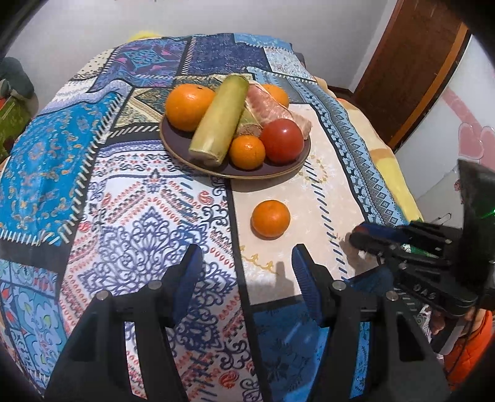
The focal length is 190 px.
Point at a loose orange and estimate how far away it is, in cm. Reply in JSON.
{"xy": [270, 219], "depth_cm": 15.7}
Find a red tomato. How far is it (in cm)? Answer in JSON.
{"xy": [282, 141], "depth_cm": 18.5}
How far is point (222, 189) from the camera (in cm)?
19.1
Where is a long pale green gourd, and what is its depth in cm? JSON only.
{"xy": [219, 117], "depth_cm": 16.5}
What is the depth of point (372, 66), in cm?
131.9
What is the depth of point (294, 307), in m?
0.137
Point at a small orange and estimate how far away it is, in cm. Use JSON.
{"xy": [246, 151], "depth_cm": 18.2}
